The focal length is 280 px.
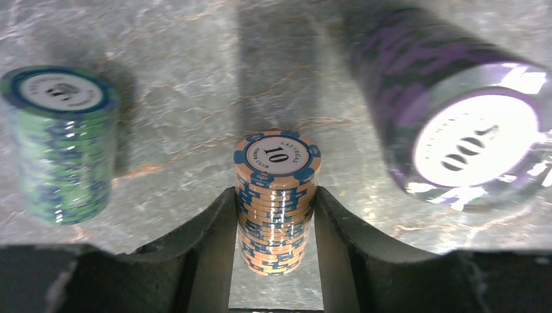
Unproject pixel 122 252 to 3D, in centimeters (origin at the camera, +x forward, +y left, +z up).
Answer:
(21.9, 12.4, -7.5)

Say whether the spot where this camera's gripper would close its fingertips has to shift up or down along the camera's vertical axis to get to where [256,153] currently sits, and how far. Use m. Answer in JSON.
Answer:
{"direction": "up", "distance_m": 0.020}

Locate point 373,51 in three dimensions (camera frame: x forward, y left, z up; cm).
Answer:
(9.7, -3.2, 3.7)

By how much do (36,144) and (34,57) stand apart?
0.050 m

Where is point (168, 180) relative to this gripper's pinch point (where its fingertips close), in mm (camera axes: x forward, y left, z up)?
(21, 66, 4)

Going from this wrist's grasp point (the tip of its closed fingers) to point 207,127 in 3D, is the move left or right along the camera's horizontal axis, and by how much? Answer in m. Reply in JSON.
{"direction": "left", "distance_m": 0.036}

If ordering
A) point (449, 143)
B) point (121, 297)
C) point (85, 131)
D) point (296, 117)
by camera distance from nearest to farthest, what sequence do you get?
point (121, 297)
point (449, 143)
point (85, 131)
point (296, 117)

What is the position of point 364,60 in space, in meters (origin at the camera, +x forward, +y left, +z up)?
(0.104, -0.031, 0.036)

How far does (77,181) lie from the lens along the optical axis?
0.415 feet

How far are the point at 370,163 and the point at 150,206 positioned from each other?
0.141 m

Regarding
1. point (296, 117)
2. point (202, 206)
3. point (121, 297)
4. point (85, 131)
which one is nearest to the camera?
point (121, 297)

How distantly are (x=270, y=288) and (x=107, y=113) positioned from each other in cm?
18.4

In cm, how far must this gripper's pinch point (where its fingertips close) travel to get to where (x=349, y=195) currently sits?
4.7

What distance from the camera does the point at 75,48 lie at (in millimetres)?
126

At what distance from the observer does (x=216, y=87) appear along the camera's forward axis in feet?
0.434

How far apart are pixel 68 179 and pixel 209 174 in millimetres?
67

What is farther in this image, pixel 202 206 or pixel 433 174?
pixel 202 206

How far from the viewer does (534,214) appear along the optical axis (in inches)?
6.54

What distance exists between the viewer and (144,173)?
0.168m

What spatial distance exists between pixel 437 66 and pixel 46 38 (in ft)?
0.509

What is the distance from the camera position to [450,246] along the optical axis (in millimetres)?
189

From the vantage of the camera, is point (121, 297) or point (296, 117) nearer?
point (121, 297)

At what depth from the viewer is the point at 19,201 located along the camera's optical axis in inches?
7.48

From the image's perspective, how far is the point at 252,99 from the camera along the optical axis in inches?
5.30

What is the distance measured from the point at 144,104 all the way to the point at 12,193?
0.427 ft

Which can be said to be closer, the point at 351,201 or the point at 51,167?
the point at 51,167

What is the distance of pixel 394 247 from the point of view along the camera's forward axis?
69 millimetres
